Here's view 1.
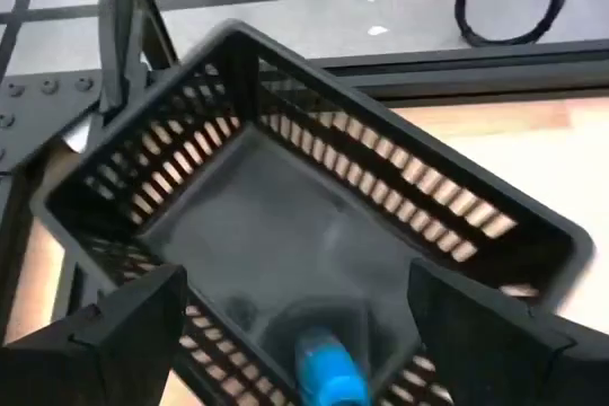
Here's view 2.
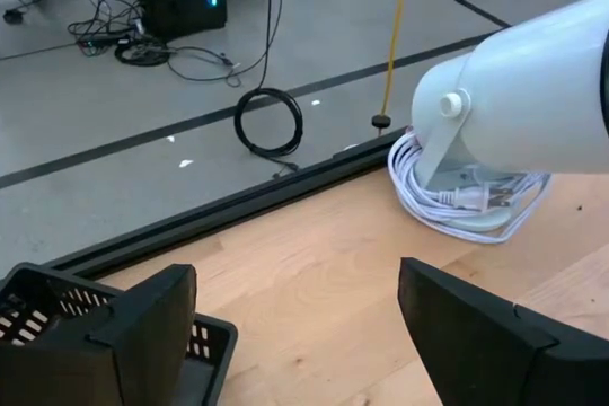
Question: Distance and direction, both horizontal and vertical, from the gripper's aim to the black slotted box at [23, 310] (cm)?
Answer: Left 17.5 centimeters, down 9.7 centimeters.

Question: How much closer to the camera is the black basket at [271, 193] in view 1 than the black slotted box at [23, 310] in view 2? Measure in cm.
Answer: 7.0 centimeters.

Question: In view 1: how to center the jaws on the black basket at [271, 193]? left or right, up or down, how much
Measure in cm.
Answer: Left 0.6 centimeters, up 0.0 centimeters.

